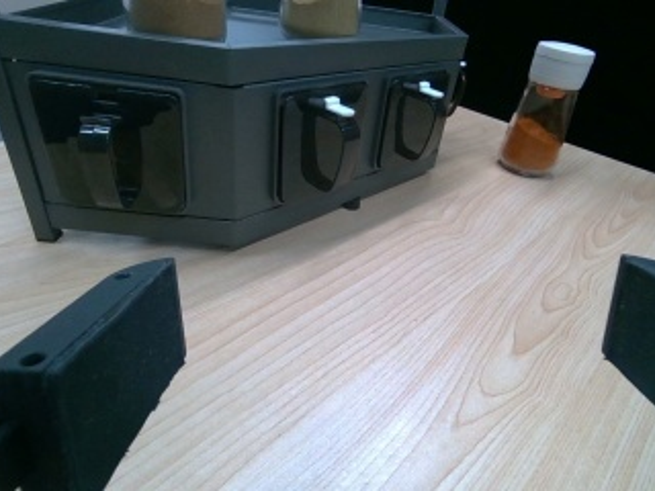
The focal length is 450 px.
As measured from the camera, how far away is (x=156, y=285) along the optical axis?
0.083m

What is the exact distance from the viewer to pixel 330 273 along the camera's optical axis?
1.157 ft

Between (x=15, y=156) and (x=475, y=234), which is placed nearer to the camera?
(x=15, y=156)

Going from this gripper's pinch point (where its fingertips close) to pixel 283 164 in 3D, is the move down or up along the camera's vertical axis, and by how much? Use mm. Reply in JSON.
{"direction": "up", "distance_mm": 71}

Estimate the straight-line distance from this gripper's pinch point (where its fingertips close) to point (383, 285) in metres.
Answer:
0.235

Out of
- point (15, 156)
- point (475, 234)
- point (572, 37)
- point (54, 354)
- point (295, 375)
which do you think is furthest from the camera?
point (572, 37)

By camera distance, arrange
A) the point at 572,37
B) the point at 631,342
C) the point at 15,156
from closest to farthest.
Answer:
the point at 631,342 → the point at 15,156 → the point at 572,37

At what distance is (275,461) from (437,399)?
3.87 inches

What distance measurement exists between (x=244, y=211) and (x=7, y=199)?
230 mm

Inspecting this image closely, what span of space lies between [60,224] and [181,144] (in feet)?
0.395

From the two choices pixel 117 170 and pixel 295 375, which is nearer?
pixel 295 375

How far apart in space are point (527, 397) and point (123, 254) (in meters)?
0.304

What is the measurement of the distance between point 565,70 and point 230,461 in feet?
1.738

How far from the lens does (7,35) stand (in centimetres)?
27.1

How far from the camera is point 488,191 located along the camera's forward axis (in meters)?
0.518

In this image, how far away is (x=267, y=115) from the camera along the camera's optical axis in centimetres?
32.7

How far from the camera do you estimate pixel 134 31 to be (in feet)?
0.969

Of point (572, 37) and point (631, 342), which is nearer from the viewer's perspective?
point (631, 342)

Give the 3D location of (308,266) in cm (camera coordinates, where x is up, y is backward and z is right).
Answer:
(-1.7, -35.7, -1.5)

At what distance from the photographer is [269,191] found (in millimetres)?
361

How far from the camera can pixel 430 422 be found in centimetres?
24.2

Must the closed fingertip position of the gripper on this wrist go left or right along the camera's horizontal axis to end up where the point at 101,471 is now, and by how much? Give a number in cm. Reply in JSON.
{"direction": "left", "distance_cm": 4.8}

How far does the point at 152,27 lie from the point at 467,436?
0.311 metres

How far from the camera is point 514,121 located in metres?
0.562

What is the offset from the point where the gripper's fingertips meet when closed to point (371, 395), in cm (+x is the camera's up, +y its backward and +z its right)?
(-7.9, -14.1, 1.1)

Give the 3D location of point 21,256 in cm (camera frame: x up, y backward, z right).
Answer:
(-0.8, -33.8, -22.7)

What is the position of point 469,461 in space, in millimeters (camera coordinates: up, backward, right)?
(-111, -224, 73)
